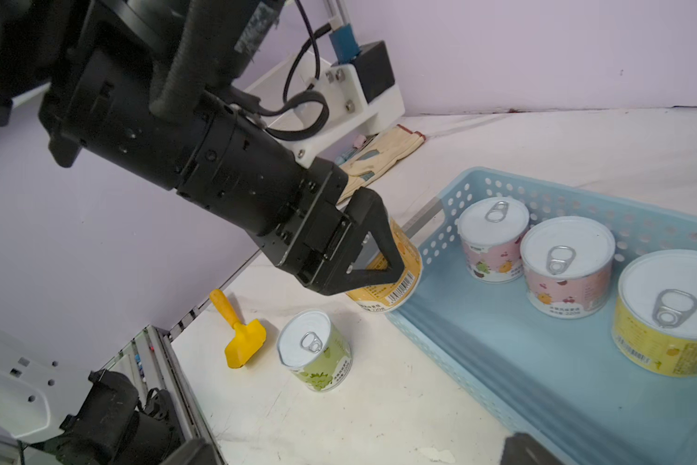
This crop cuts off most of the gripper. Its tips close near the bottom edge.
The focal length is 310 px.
1. Work out how far the gripper fingertips are from the pink can at pixel (567, 246). In millimeters, please.
296
2. Estimate how much forward motion is left before the fingertips draw level with the green-labelled can at pixel (312, 344). In millimeters, please.
228
3. Do you know how far the fingertips are from the basket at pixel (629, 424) (millimeters)?
273
4. Is the yellow can at pixel (688, 306) at a distance of less than 500 mm from the tips of the gripper fingers?
yes
5. How far do I shift left or right to line up with the green-labelled can at pixel (312, 344) (millimeters)? Count left as positive.
52
